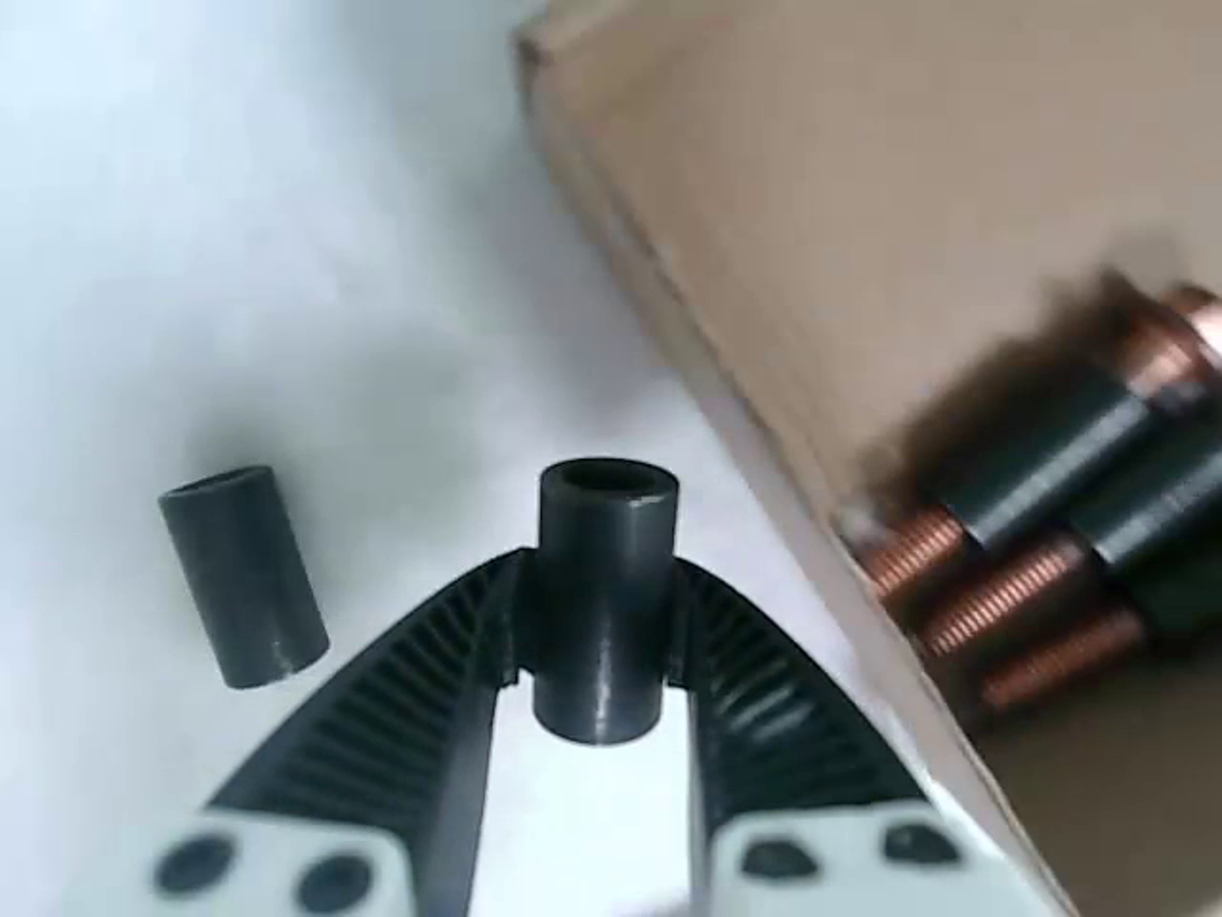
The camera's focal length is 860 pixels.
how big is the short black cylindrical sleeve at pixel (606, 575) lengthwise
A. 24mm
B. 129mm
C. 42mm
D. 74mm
C
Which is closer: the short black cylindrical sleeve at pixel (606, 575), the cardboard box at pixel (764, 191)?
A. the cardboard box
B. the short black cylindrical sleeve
B
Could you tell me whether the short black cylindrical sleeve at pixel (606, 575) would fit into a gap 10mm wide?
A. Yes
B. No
B
